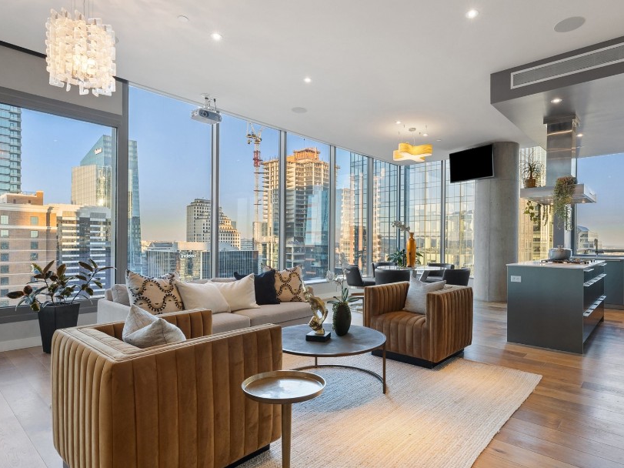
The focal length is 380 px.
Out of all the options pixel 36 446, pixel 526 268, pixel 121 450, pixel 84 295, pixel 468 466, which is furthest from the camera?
pixel 84 295

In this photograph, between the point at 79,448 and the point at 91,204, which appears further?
the point at 91,204

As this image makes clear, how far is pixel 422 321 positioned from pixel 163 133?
434 cm

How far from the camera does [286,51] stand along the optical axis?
3929mm

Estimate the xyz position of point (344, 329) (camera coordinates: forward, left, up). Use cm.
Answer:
(294, -27, -76)

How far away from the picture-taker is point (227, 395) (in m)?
1.79

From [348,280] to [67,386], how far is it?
476 centimetres

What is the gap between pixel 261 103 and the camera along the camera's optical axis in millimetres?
5403

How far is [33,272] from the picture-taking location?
14.8ft

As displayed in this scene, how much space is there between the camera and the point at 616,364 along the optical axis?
10.7 feet

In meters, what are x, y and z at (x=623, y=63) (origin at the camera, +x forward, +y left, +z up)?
(3.30, -2.93, 1.60)

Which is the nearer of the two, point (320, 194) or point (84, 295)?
point (84, 295)

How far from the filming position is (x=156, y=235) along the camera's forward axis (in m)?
5.38

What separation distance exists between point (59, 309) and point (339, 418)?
130 inches

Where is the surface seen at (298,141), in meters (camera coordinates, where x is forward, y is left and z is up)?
(7.07, 0.21, 1.71)

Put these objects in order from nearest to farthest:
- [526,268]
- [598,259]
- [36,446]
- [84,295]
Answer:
[36,446] → [526,268] → [84,295] → [598,259]

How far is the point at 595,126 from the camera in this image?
5010 millimetres

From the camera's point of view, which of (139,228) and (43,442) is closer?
(43,442)

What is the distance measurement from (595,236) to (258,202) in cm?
641

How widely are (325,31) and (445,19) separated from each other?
1.06 metres

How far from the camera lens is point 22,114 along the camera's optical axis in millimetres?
4515

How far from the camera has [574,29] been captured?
322 cm

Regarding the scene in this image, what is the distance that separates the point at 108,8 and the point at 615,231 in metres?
8.29
